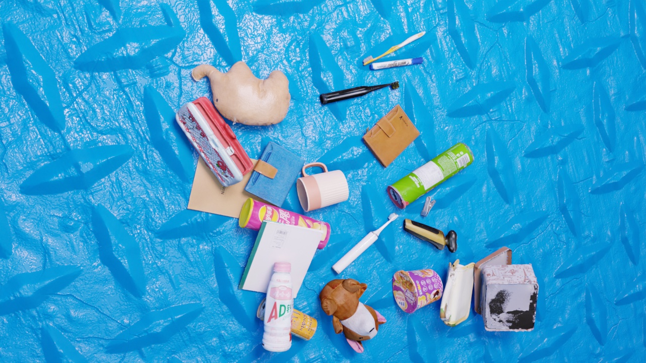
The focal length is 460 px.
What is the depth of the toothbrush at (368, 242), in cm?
120.3
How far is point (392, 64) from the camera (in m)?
1.167
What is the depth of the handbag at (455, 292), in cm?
123.2
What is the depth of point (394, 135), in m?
1.169
